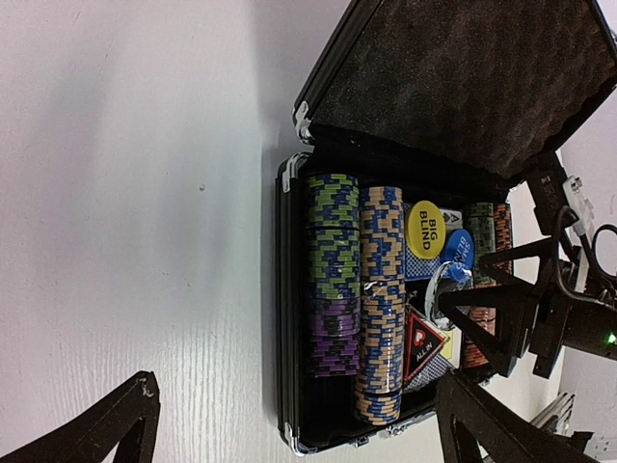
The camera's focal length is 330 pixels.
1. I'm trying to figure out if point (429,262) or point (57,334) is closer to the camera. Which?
point (57,334)
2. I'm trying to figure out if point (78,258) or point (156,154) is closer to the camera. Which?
point (78,258)
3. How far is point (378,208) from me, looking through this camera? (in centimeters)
22.8
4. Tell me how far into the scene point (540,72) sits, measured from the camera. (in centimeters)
20.7
